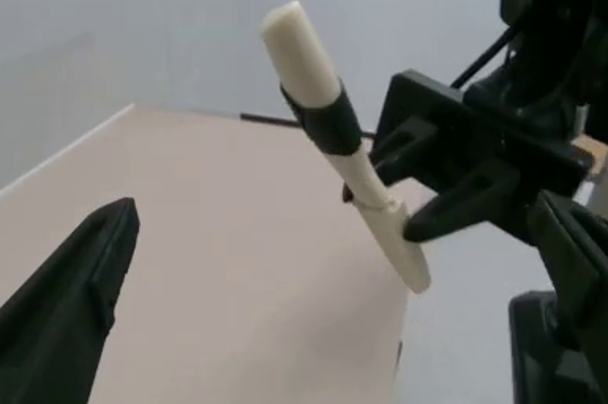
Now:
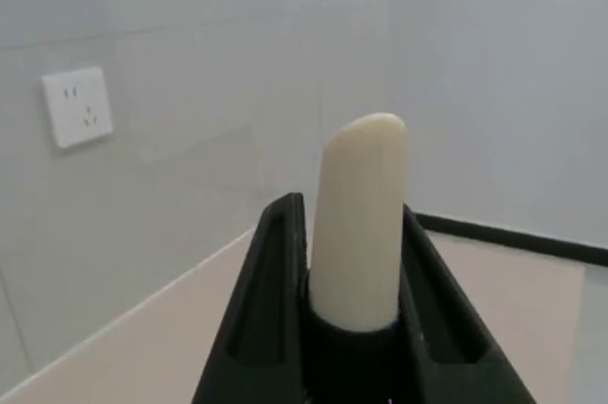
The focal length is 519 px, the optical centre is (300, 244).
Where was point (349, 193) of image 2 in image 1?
moved
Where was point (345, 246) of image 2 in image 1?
moved
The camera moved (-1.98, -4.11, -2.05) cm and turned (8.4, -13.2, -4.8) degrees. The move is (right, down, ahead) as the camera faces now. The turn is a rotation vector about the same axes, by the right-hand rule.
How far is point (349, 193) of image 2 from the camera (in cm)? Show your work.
In image 1: it moved, so can't triangulate
Depth ≈ 8.2 cm
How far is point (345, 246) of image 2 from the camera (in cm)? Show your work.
In image 1: it moved, so can't triangulate
Depth ≈ 8.2 cm
